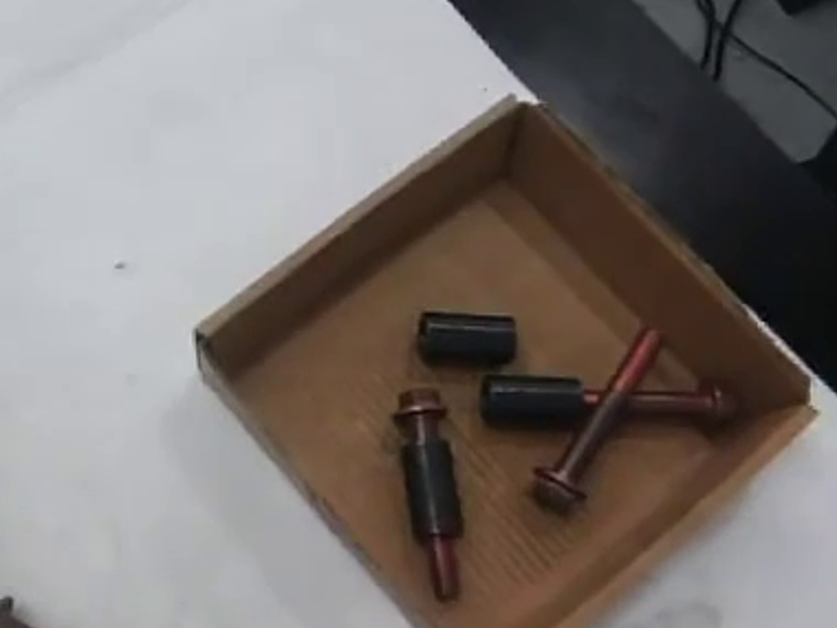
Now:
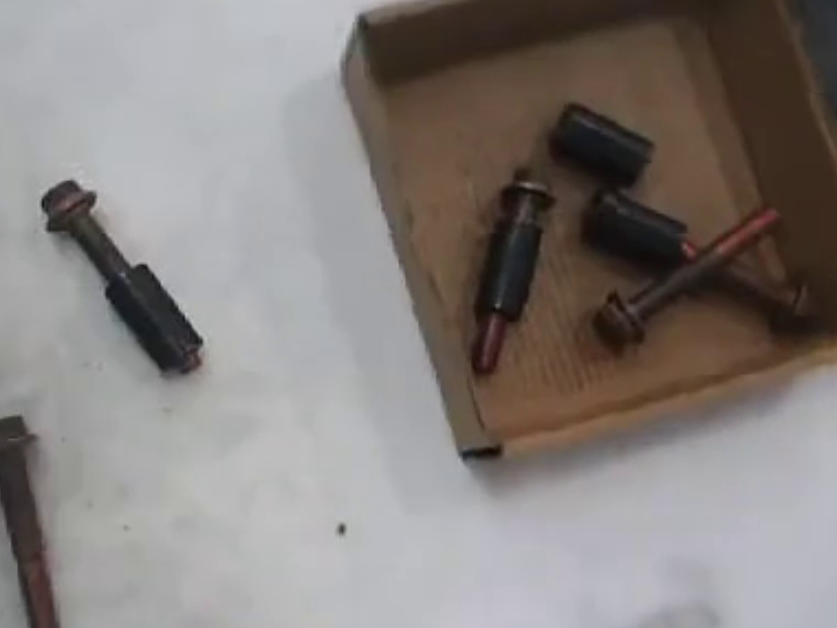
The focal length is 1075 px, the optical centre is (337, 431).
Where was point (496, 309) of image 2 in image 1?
[436, 534]
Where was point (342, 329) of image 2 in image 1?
[298, 616]
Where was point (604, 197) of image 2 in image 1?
[491, 385]
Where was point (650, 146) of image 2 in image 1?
[512, 321]
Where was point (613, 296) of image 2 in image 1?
[539, 470]
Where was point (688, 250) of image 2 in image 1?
[591, 397]
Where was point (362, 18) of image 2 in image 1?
[197, 332]
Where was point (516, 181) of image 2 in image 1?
[404, 407]
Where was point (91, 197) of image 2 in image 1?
[7, 602]
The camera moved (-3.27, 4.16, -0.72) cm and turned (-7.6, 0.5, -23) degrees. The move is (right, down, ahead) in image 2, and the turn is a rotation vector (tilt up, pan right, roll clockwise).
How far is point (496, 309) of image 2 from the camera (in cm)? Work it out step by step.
Match in image 1: (436, 534)
Lens distortion: small
Without the rotation = (436, 534) rotated by (7.6, -0.5, 23) degrees = (407, 423)
Shift in y = 423 - 309 = 114 px
Pixels from centre = 423 - 431 = -8 px
Depth = (focal length * move down - pixels from centre * move ahead) / shift = (1075 * 4.16 - (-8) * (-0.72)) / 114 = (4472 - 5.76) / 114 = 4466.24 / 114 = 39.2 cm
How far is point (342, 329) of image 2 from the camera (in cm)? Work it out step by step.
Match in image 1: (298, 616)
Lens distortion: small
Without the rotation = (298, 616) rotated by (7.6, -0.5, 23) degrees = (249, 444)
Shift in y = 444 - 329 = 115 px
Pixels from centre = 444 - 431 = 13 px
Depth = (focal length * move down - pixels from centre * move ahead) / shift = (1075 * 4.16 - 13 * (-0.72)) / 115 = (4472 - (-9.36)) / 115 = 4481.36 / 115 = 39.0 cm
